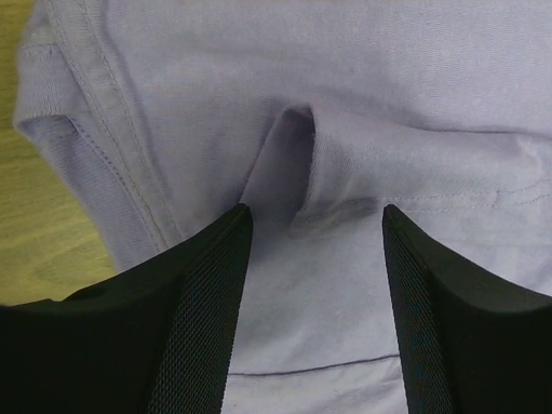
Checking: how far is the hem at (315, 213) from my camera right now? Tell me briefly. The camera is separated from the hem at (315, 213) by 149 mm.
